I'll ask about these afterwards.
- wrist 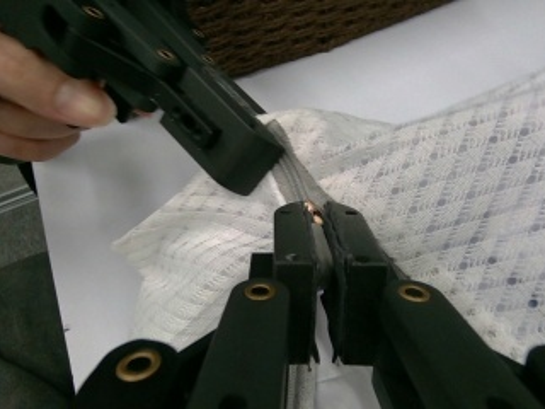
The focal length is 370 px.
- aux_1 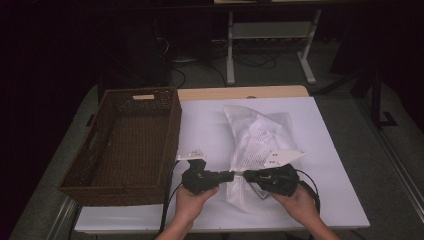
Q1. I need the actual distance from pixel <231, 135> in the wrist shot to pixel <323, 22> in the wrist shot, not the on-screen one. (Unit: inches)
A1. Roughly 10 inches in a straight line.

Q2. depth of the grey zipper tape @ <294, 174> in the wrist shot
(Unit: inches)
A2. That's 5 inches.

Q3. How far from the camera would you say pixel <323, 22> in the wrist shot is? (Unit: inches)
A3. 12 inches from the camera.

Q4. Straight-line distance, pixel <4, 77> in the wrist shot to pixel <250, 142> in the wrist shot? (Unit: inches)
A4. Just about 3 inches.

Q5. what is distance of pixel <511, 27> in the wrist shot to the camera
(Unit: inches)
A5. I'd estimate 13 inches.

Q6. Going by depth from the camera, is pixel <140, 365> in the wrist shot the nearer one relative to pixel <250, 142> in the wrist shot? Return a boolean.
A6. true

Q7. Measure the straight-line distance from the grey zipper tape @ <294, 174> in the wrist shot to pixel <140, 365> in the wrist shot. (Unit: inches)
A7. That's roughly 3 inches.

